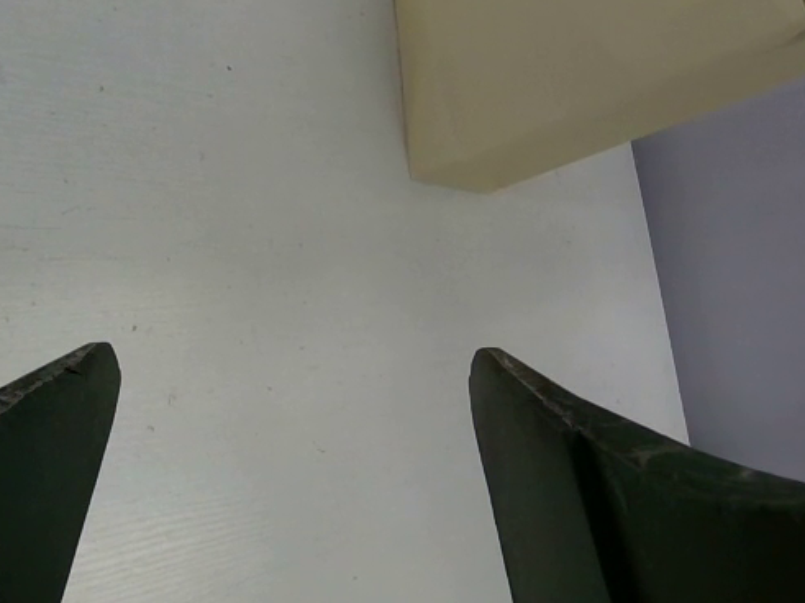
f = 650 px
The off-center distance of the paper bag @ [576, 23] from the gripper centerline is 17.5 centimeters to the right.
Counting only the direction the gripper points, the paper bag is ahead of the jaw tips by 32.0 centimeters.
